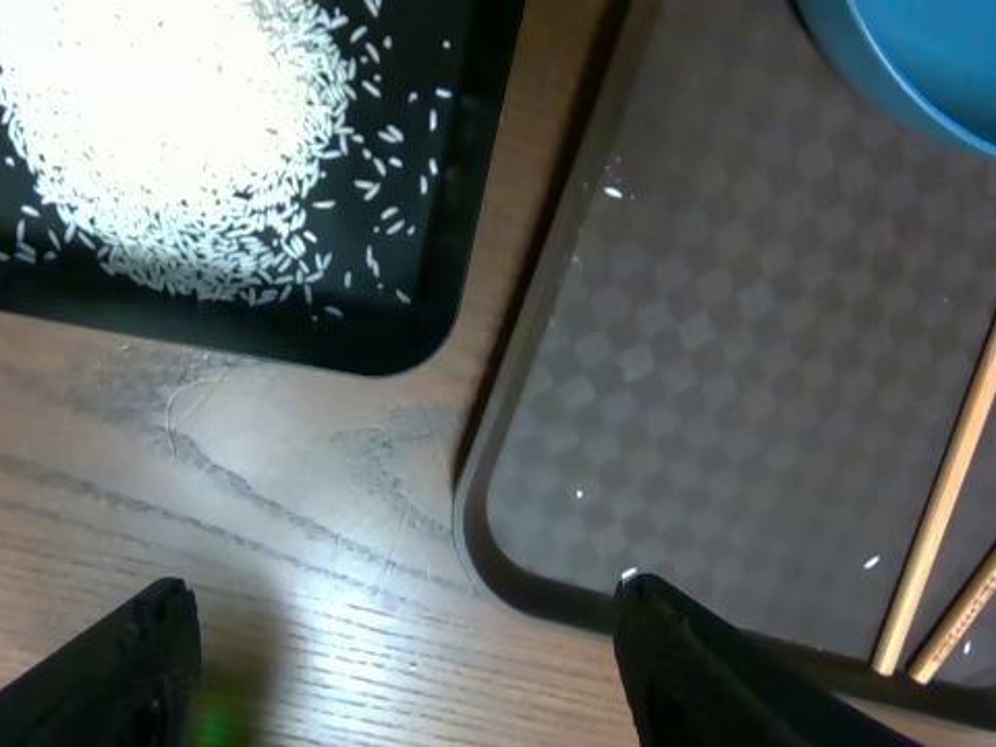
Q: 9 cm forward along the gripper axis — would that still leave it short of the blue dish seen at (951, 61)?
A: Yes
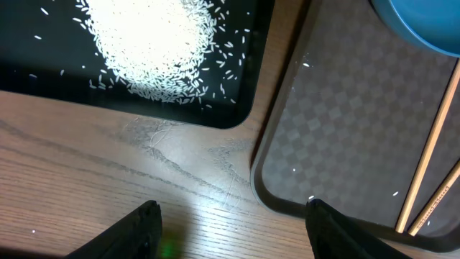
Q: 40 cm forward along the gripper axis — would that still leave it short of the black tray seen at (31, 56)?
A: No
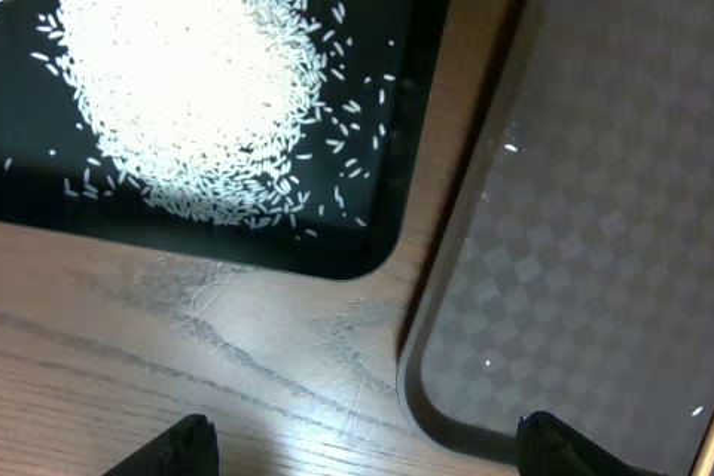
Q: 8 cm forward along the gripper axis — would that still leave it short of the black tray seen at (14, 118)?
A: Yes
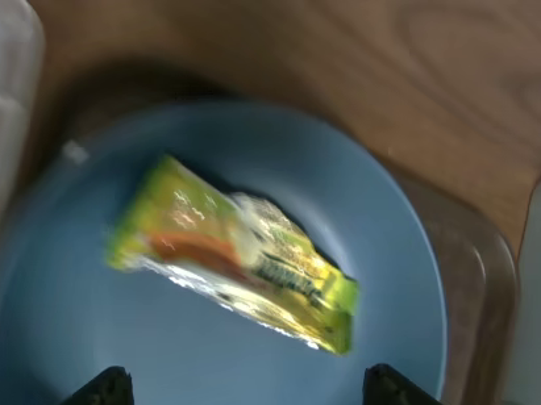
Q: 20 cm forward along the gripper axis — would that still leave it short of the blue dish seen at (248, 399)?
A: No
